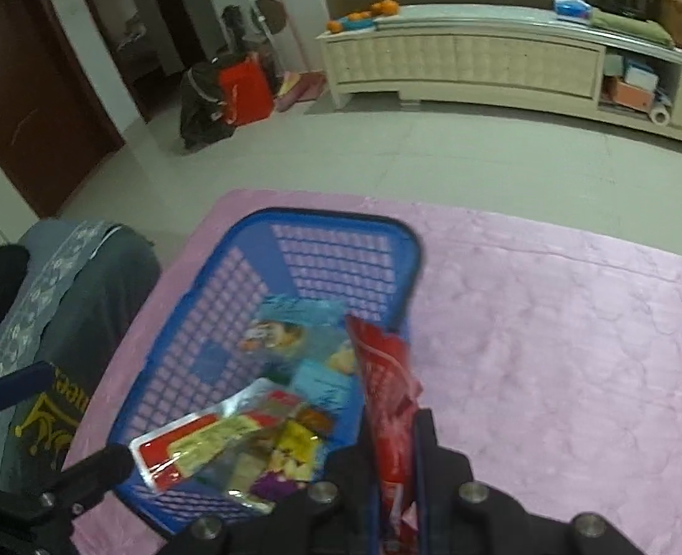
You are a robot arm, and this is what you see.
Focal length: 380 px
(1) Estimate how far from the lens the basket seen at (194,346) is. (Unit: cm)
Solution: 30.2 centimeters
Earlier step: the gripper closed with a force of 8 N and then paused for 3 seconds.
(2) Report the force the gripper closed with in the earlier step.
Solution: The gripper closed with a force of 8 N.
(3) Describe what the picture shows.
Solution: A gripper holds a red packet by a blue plastic basket of colorful packets on a pink-covered surface, with a long pale cabinet and some bags on the tiled floor behind.
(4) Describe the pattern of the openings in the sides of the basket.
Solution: A grid of small holes
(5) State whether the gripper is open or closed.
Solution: Closed on a red packet
